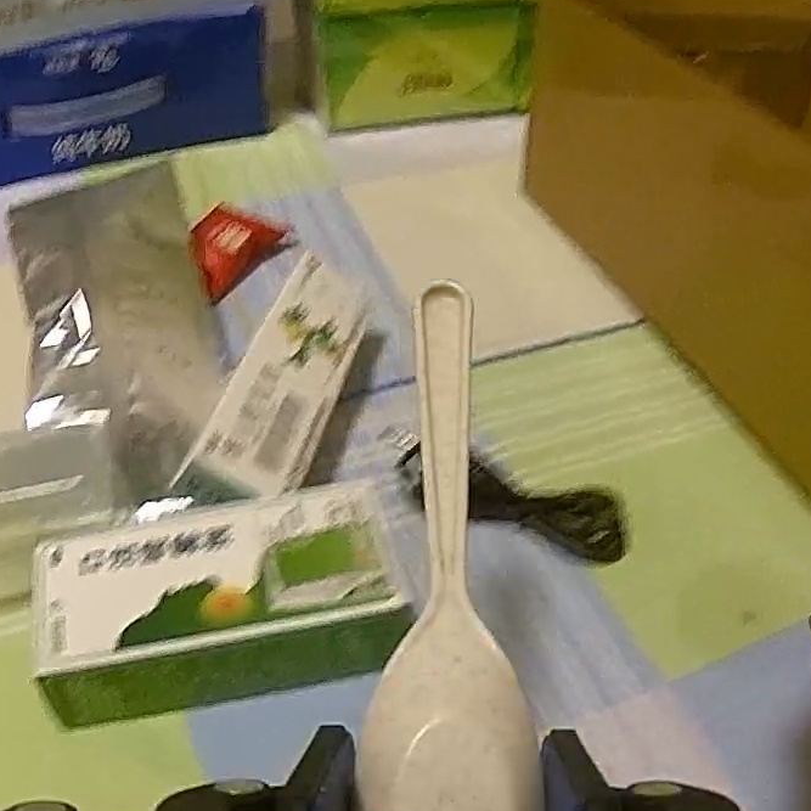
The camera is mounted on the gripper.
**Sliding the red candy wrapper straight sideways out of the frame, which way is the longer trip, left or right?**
right

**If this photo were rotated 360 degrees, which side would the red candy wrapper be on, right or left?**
left

